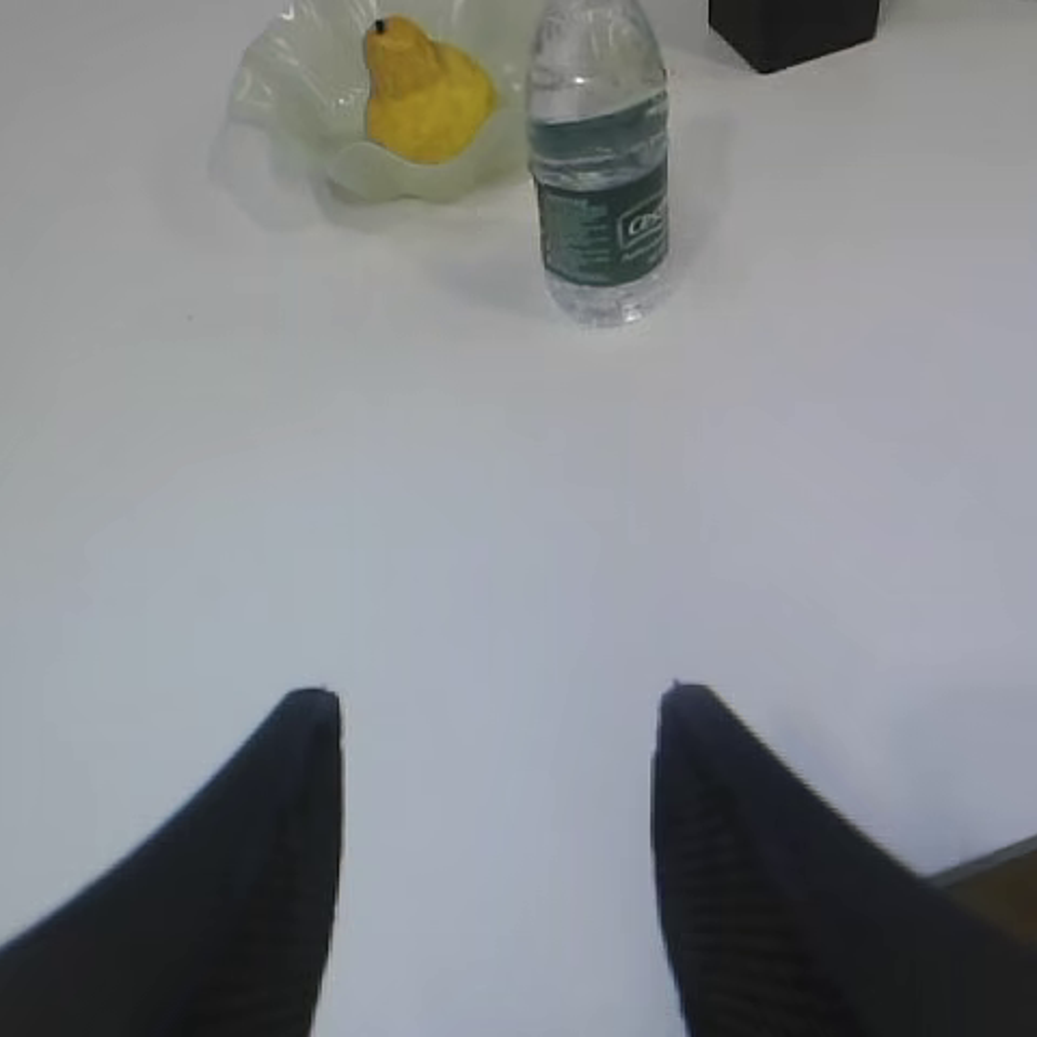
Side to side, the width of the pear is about 3 in.
